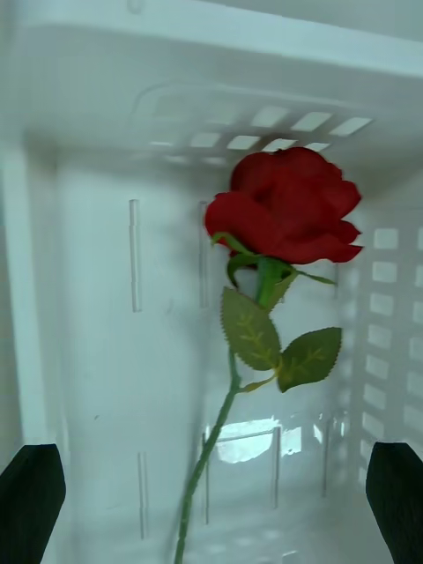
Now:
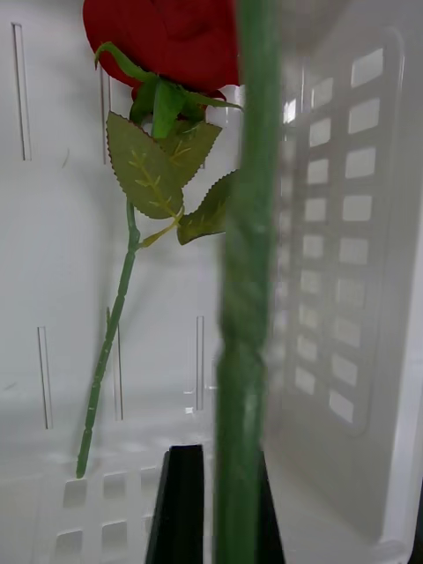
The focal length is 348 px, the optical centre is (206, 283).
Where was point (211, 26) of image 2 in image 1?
[322, 234]
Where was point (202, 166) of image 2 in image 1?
[280, 301]
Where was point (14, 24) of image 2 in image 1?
[132, 200]
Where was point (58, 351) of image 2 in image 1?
[157, 470]
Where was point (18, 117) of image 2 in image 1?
[131, 276]
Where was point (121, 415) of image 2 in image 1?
[206, 519]
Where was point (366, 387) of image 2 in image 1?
out of view
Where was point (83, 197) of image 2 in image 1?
[182, 337]
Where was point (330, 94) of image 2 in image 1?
[395, 246]
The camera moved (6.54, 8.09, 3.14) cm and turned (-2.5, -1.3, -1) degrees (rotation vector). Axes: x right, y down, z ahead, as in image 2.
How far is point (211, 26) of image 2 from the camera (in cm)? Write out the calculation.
In image 1: (322, 234)
Lens distortion: small
With the camera's turn undone = (322, 234) rotated by (2.5, 1.3, 1) degrees = (333, 220)
Disparity in y = 220 − 26 = 194 px
Pixels from centre = 220 − 283 = -63 px
Depth = (focal length × move down − pixels from centre × move ahead) ÷ disparity = (348 × 8.09 − (-63) × 3.14) ÷ 194 = (2815.32 − (-197.82)) ÷ 194 = 3013.14 ÷ 194 = 15.5 cm
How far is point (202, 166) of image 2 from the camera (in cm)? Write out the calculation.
In image 1: (280, 301)
Lens distortion: small
With the camera's turn undone = (280, 301) rotated by (2.5, 1.3, 1) degrees = (288, 287)
Disparity in y = 287 − 166 = 121 px
Pixels from centre = 287 − 283 = 4 px
Depth = (focal length × move down − pixels from centre × move ahead) ÷ disparity = (348 × 8.09 − 4 × 3.14) ÷ 121 = (2815.32 − 12.56) ÷ 121 = 2802.76 ÷ 121 = 23.2 cm
